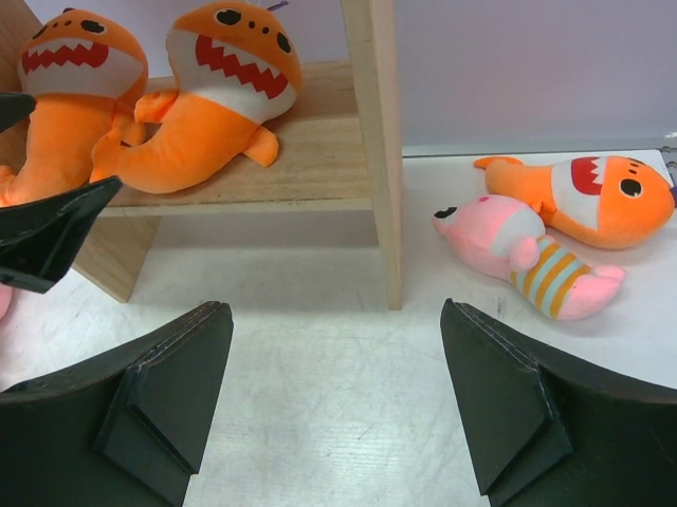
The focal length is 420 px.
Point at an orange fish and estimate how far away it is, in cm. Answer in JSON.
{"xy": [607, 201], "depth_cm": 44.3}
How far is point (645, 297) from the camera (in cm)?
46.8
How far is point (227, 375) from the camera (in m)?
0.505
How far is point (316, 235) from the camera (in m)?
0.596
